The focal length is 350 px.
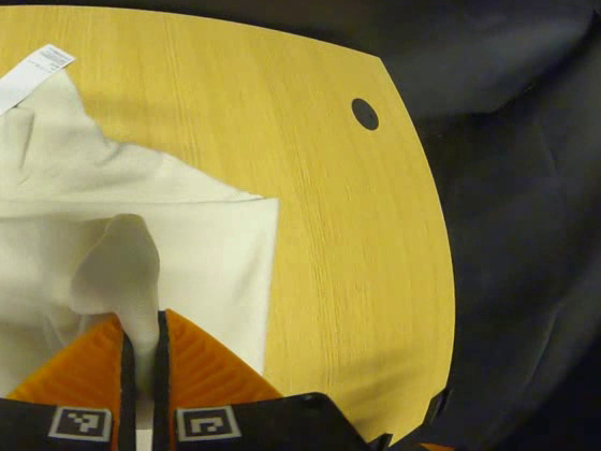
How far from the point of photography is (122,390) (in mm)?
82

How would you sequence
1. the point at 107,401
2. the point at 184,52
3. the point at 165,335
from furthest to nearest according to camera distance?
the point at 184,52 > the point at 165,335 > the point at 107,401

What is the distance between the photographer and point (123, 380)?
0.287 ft

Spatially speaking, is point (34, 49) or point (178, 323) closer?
point (178, 323)

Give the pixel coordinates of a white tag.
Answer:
(23, 79)

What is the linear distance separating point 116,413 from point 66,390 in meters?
0.019

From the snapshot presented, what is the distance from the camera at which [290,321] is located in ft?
1.036

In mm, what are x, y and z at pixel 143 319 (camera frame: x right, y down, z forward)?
(-58, 44, 122)

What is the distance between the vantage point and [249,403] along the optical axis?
0.081 metres

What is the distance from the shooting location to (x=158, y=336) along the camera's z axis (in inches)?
4.70

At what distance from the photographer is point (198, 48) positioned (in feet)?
1.060

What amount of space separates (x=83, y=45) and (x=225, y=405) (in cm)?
36.6

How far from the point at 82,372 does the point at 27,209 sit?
0.186 metres

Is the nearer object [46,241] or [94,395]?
[94,395]

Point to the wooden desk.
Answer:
[326,233]

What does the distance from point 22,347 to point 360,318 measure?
1.049 feet

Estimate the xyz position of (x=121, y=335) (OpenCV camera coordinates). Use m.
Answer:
(-0.064, 0.052, 0.115)

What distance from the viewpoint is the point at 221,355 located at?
0.376 ft

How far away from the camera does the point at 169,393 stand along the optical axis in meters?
0.088
